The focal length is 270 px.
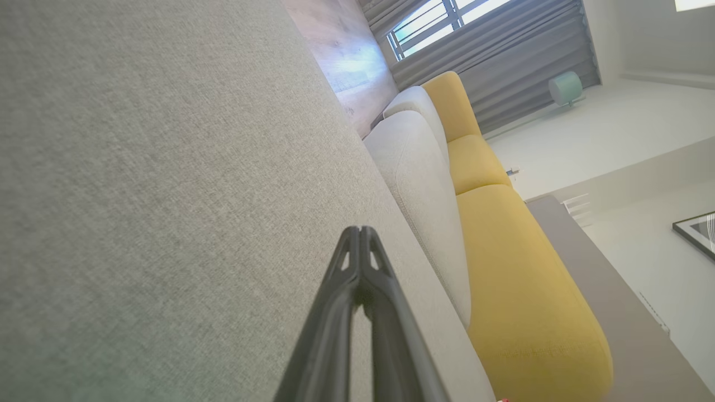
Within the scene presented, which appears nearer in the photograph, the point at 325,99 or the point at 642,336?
the point at 325,99

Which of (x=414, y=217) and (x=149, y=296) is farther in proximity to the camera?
(x=414, y=217)

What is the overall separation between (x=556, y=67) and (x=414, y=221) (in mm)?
3481

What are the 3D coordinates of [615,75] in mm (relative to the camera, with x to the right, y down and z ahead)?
(2750, -1467, 2754)

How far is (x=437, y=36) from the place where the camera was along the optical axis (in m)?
3.160

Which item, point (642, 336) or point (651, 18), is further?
point (651, 18)

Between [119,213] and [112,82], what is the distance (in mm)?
67

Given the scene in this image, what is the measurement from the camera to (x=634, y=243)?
1.432m

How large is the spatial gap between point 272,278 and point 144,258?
0.069 meters

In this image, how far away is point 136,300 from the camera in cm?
10.9

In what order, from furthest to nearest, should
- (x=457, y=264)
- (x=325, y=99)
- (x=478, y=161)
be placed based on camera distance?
(x=478, y=161), (x=457, y=264), (x=325, y=99)

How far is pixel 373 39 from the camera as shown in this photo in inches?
121.19

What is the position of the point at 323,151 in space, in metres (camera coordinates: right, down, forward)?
(-0.035, -0.062, 0.275)

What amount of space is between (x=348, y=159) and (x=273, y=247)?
6.93 inches

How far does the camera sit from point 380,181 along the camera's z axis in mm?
409

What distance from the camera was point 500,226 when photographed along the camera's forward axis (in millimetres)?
1225

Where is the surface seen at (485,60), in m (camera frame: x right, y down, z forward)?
(1.460, -1.737, 3.055)

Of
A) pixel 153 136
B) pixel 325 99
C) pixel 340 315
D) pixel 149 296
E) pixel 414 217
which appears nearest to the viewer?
pixel 340 315

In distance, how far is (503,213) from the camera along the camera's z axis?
4.271 ft

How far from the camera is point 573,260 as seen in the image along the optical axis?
48.51 inches

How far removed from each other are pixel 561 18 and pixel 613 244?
262.3cm

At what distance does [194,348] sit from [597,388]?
103.5 centimetres

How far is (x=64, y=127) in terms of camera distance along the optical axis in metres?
0.106
